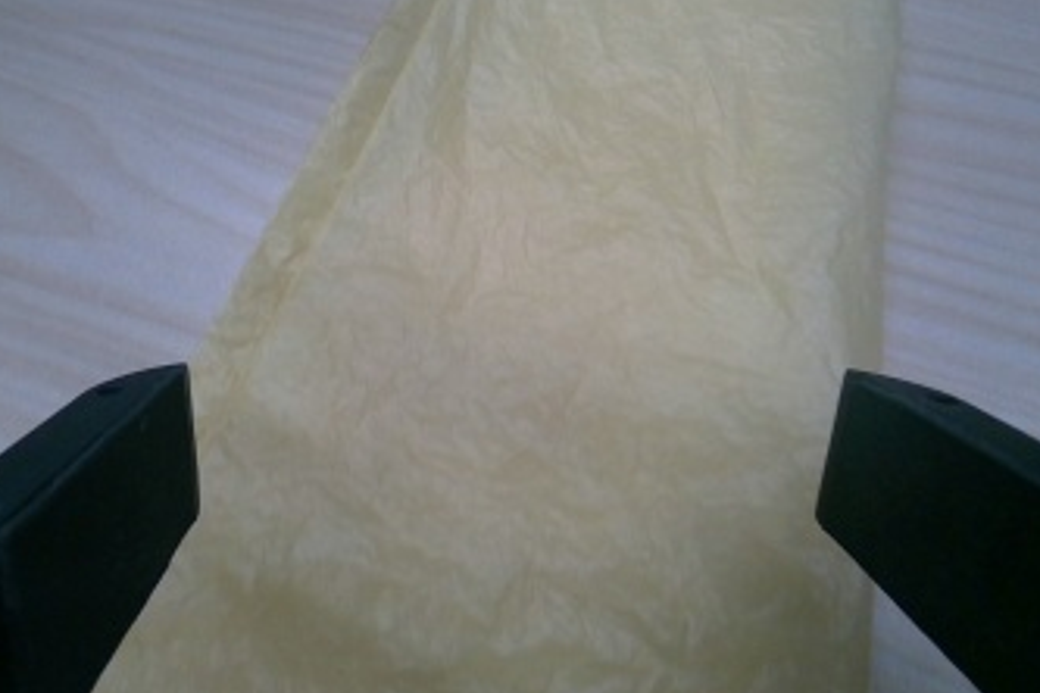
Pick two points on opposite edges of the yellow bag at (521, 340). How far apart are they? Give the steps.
Physical span ≈ 13.2 cm
Opposite edges: (207, 340), (882, 340)
Apparent span = 882 - 207 = 675 px
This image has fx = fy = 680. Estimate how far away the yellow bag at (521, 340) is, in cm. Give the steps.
Distance = focal length · physical span / apparent span = 680 · 13.2 / 675 = 13.3 cm
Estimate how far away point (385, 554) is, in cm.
11.4
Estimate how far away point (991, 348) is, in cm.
13.1
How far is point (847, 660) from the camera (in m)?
0.105
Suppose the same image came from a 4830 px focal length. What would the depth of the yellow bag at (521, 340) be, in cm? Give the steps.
Distance = focal length · physical span / apparent span = 4830 · 13.2 / 675 = 94.5 cm
